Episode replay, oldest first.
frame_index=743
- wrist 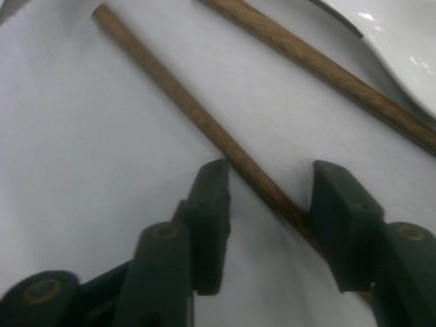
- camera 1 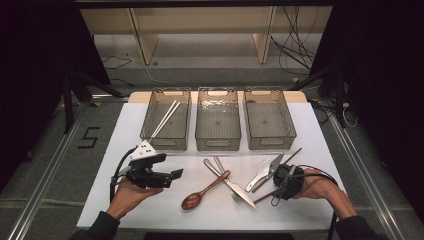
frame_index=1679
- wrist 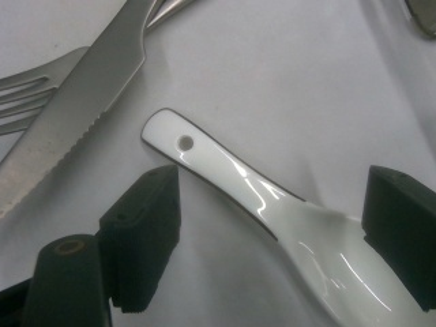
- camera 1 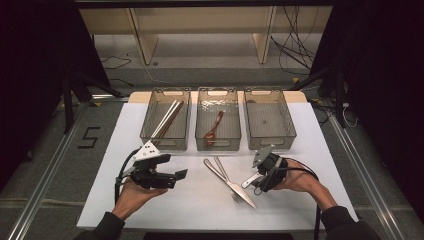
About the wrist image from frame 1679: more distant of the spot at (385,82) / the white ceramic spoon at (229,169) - The spot at (385,82).
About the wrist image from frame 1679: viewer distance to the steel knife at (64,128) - 10.8 centimetres.
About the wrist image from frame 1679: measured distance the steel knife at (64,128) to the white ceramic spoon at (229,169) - 6.0 centimetres.
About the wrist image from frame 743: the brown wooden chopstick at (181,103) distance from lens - 10.8 centimetres.
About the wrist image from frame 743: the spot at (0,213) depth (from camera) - 11.7 centimetres.
